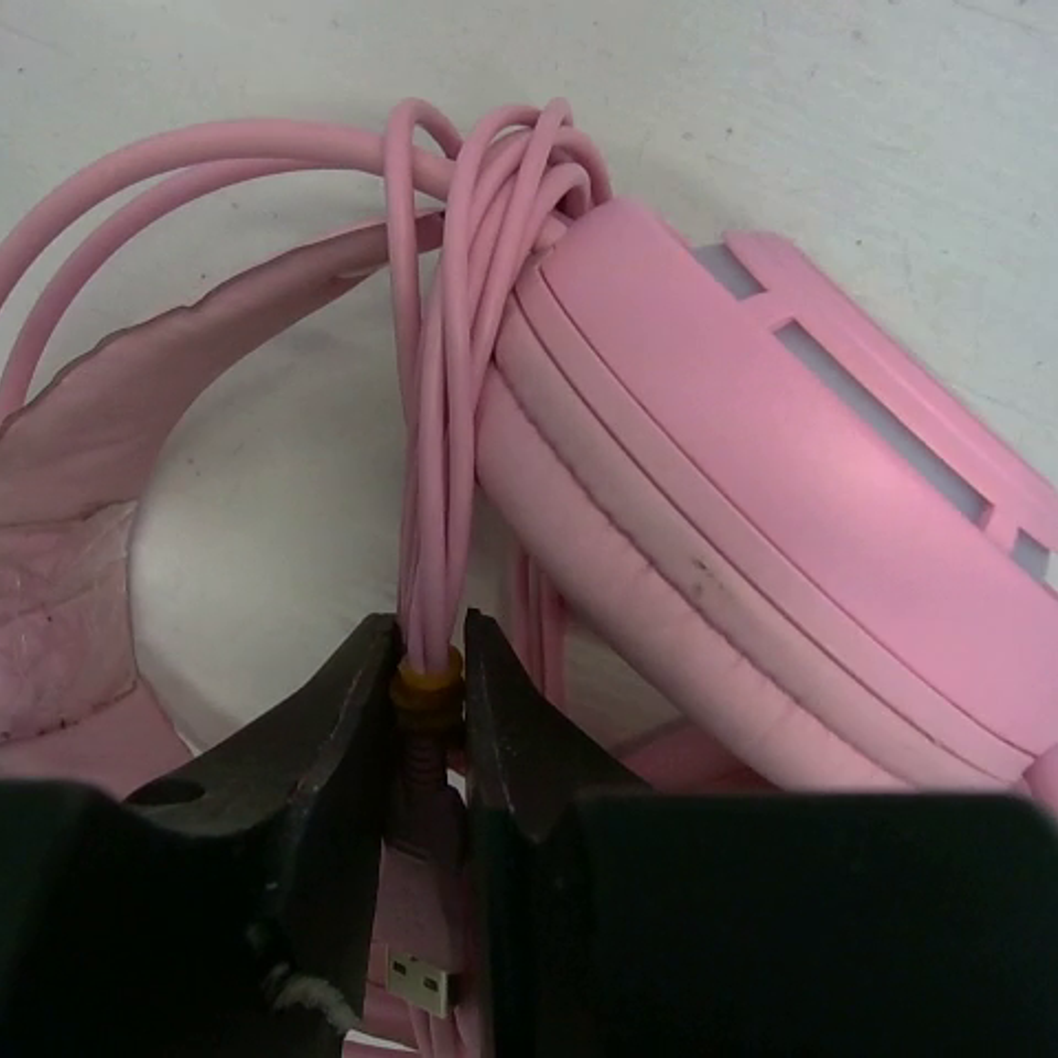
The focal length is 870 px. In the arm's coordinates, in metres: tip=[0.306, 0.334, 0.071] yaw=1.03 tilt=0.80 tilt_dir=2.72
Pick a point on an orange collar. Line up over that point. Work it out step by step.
Orange collar: pixel (428, 686)
Where the gripper would land: (431, 638)
Error right in the picture ≈ 0.004 m
Error up in the picture ≈ -0.001 m
Picture right, in the arm's axes = (cos(yaw), sin(yaw)) = (cos(1.03), sin(1.03)) = (0.515, 0.857)
Picture up, in the arm's axes = (-sin(yaw), cos(yaw)) = (-0.857, 0.515)
Move = error right × picture right + error up × picture up = 0.004 × (0.515, 0.857) + (-0.001) × (-0.857, 0.515) = (0.003, 0.003) m
New position = tip + move = (0.306, 0.334) + (0.003, 0.003) = (0.309, 0.337) m
Distance to move = √(0.003² + 0.003²) = 0.004 m
Lined up before the move (within 0.02 m)? 0.004 < 0.02, so yes
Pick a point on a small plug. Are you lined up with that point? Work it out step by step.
Small plug: pixel (417, 977)
Where the gripper would land: (431, 638)
Error right in the picture ≈ 0.003 m
Error up in the picture ≈ -0.046 m
Picture right, in the arm's axes = (cos(yaw), sin(yaw)) = (cos(1.03), sin(1.03)) = (0.515, 0.857)
Picture up, in the arm's axes = (-sin(yaw), cos(yaw)) = (-0.857, 0.515)
Move = error right × picture right + error up × picture up = 0.003 × (0.515, 0.857) + (-0.046) × (-0.857, 0.515) = (0.041, -0.021) m
New position = tip + move = (0.306, 0.334) + (0.041, -0.021) = (0.347, 0.313) m
Distance to move = √(0.041² + (-0.021)²) = 0.046 m
Lined up (within 0.02 m)? 0.046 ≥ 0.02, so no
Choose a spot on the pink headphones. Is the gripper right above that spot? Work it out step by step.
Pink headphones: pixel (754, 508)
Where the gripper would land: (431, 638)
Error right in the picture ≈ 0.045 m
Error up in the picture ≈ 0.026 m
Picture right, in the arm's axes = (cos(yaw), sin(yaw)) = (cos(1.03), sin(1.03)) = (0.515, 0.857)
Picture up, in the arm's axes = (-sin(yaw), cos(yaw)) = (-0.857, 0.515)
Move = error right × picture right + error up × picture up = 0.045 × (0.515, 0.857) + 0.026 × (-0.857, 0.515) = (0.001, 0.052) m
New position = tip + move = (0.306, 0.334) + (0.001, 0.052) = (0.307, 0.386) m
Distance to move = √(0.001² + 0.052²) = 0.052 m
Lined up (within 0.02 m)? 0.052 ≥ 0.02, so no
